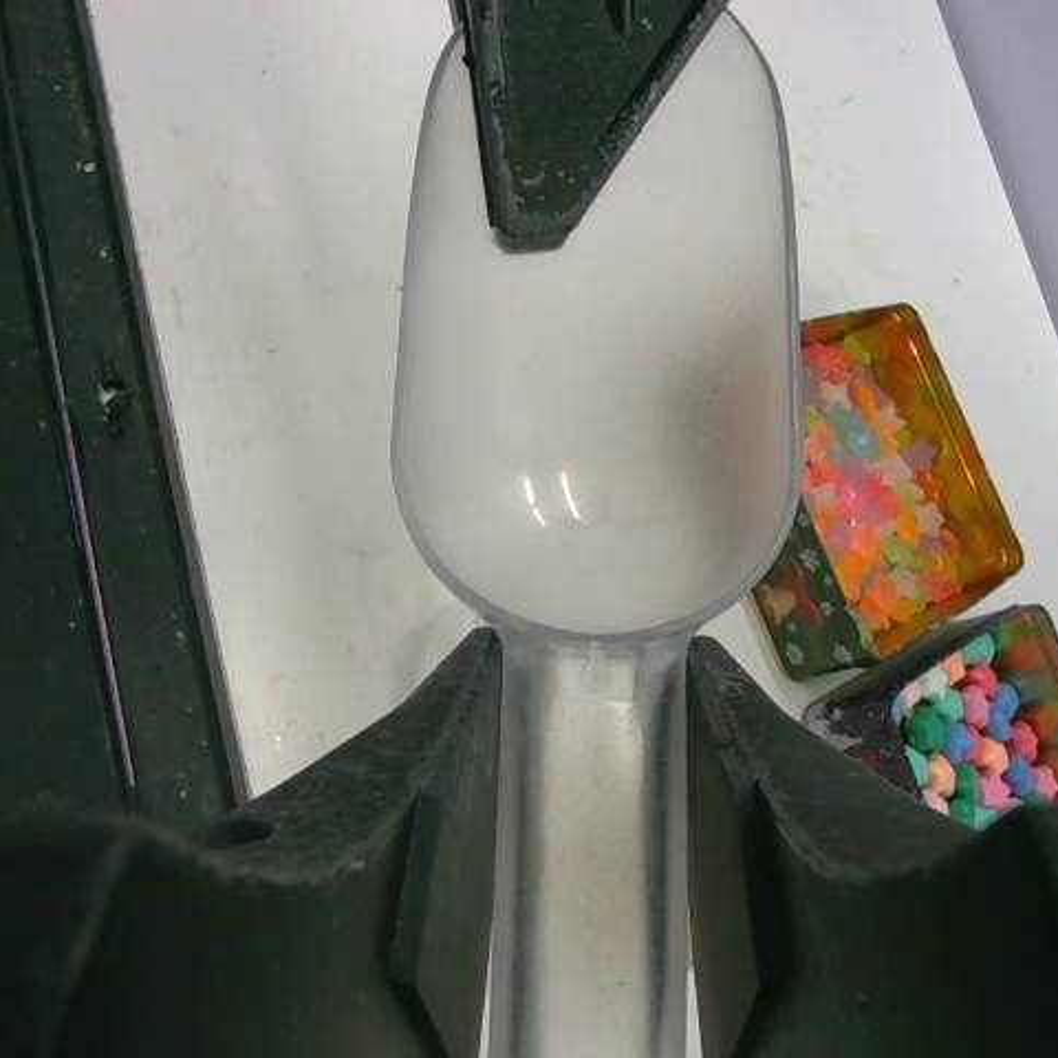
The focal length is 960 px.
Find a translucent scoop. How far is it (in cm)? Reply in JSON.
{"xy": [598, 353], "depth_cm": 13.8}
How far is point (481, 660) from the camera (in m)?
0.125
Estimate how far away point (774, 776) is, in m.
0.086
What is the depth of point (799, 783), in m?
0.085
